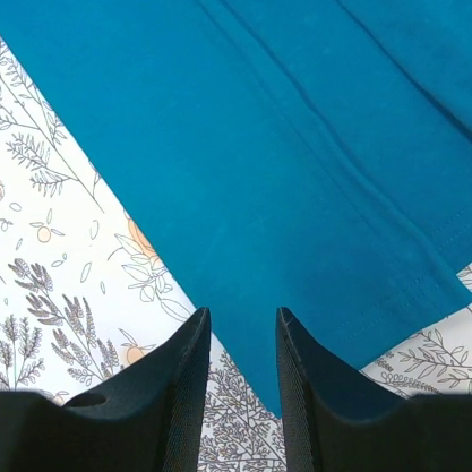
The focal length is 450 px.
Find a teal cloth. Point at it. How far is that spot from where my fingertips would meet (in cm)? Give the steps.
Where the fingertips would meet: pixel (241, 318), depth ≈ 14.9 cm
Teal cloth: pixel (322, 188), depth ≈ 21.2 cm
Ahead = object depth - fingertip depth = 21.2 - 14.9 = 6.3 cm
Right of the fingertips ≈ 3.8 cm
Down from the fingertips ≈ -5.4 cm
Distance = √(ahead² + right² + down²) = √(6.3² + 3.8² + (-5.4)²) = 9.1 cm
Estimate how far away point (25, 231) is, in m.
0.26
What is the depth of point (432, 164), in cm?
19.8
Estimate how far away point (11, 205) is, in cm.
26.1
